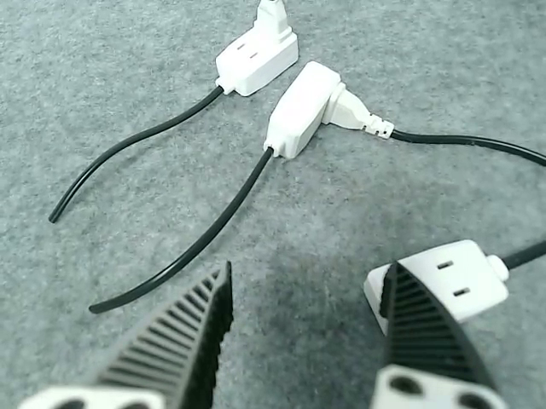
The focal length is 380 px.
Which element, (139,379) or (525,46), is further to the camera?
(525,46)

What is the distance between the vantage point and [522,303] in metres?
0.165

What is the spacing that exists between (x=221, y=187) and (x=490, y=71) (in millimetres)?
177

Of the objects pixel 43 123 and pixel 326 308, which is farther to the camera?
pixel 43 123

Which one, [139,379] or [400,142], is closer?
[139,379]

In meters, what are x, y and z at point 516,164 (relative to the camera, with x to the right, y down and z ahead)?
(0.127, -0.021, 0.199)

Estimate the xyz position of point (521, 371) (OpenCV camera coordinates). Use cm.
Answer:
(10.0, 6.6, 15.2)

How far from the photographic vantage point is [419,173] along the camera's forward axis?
0.666ft

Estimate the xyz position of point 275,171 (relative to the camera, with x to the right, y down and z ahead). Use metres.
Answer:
(0.002, -0.019, 0.214)

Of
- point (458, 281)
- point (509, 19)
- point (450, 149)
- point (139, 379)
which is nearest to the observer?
point (139, 379)

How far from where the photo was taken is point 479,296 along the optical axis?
0.494 ft

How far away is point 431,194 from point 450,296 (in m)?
0.062

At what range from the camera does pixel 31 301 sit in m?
0.192

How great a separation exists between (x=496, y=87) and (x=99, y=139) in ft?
0.795

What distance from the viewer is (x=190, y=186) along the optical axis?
0.216m

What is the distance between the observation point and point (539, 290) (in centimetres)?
16.7

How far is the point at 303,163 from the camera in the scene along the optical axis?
21.4 cm

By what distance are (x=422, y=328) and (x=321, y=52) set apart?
21.2cm

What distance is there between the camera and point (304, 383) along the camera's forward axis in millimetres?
160

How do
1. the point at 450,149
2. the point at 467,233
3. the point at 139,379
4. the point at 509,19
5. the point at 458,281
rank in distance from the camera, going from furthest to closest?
the point at 509,19
the point at 450,149
the point at 467,233
the point at 458,281
the point at 139,379

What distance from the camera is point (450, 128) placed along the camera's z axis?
0.216m

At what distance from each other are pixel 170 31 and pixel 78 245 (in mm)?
177

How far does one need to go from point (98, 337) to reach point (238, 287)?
68mm
